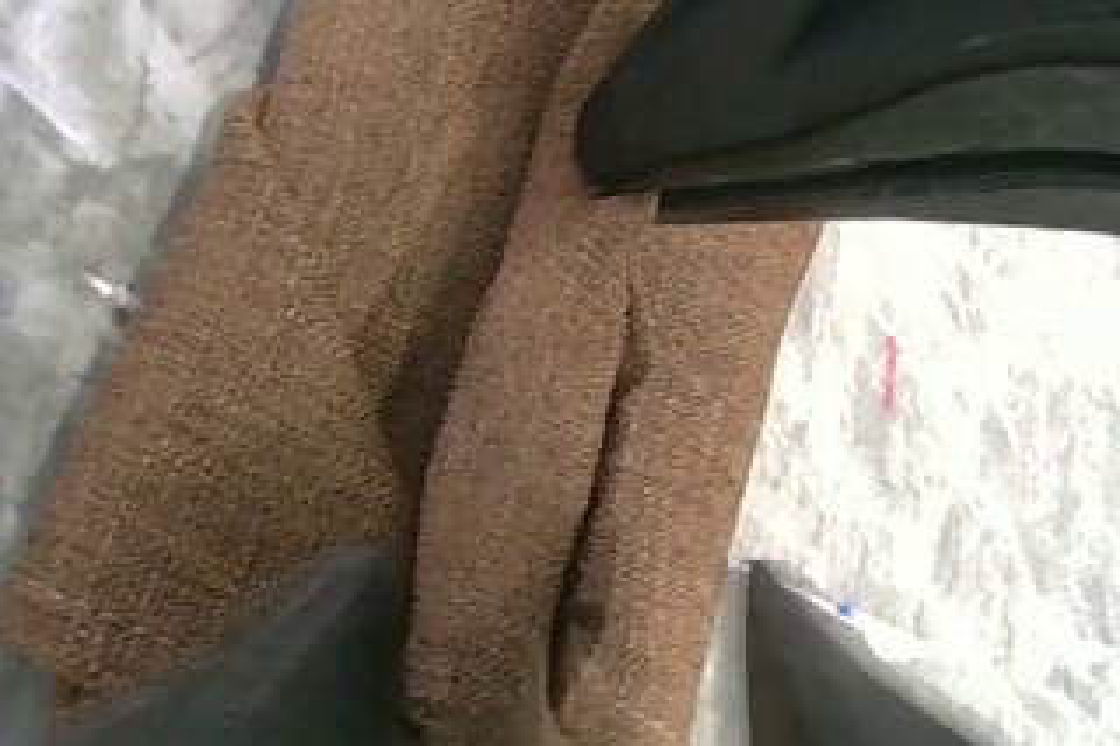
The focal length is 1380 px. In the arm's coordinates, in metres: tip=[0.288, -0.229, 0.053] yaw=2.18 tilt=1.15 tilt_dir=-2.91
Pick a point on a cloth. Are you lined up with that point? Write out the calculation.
Cloth: pixel (400, 341)
Spot straight below the gripper: (483, 591)
Gap right in the image ≈ -0.003 m
Gap up in the image ≈ 0.031 m
Image right, in the arm's axes = (cos(yaw), sin(yaw)) = (cos(2.18), sin(2.18)) = (-0.572, 0.820)
Image up, in the arm's axes = (-sin(yaw), cos(yaw)) = (-0.820, -0.572)
Move = gap right × image right + gap up × image up = -0.003 × (-0.572, 0.820) + 0.031 × (-0.820, -0.572) = (-0.024, -0.020) m
Target = tip + move = (0.288, -0.229) + (-0.024, -0.020) = (0.264, -0.249) m
Distance to move = √((-0.024)² + (-0.020)²) = 0.031 m
Lined up (within 0.02 m)? 0.031 ≥ 0.02, so no
